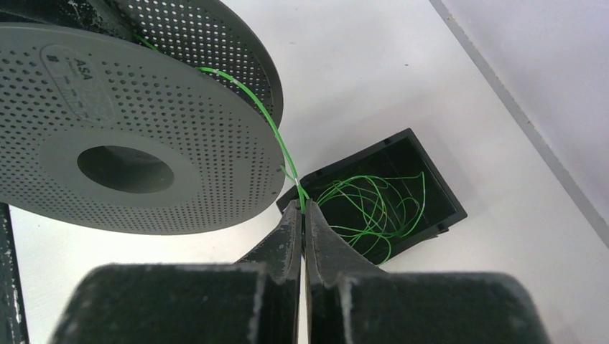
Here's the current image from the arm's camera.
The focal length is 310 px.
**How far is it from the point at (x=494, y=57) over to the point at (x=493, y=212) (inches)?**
10in.

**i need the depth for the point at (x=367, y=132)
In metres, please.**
0.45m.

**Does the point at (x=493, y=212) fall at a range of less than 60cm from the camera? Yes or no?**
Yes.

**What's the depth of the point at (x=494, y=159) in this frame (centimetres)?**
44cm.

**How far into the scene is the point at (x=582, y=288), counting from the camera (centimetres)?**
39cm.

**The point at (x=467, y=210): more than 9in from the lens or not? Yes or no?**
Yes.

